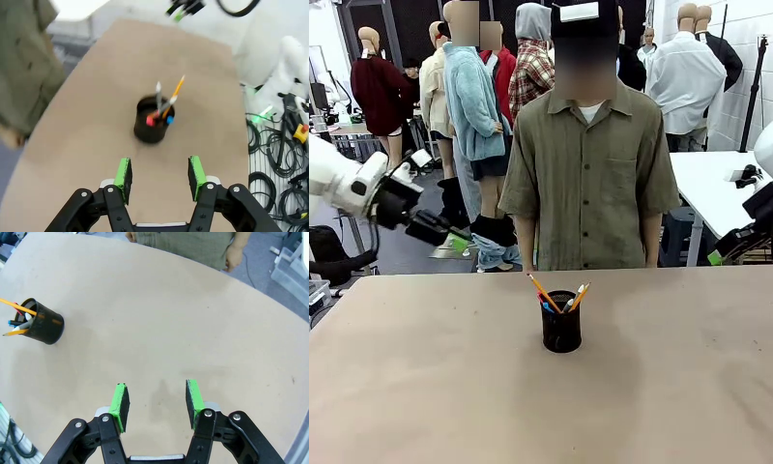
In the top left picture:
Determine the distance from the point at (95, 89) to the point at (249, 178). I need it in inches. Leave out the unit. 24.1
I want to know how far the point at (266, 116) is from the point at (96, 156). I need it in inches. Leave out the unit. 28.9
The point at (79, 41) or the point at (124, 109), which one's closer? point at (124, 109)
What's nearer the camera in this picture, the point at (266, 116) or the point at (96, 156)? point at (96, 156)
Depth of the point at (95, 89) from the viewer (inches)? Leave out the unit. 19.2
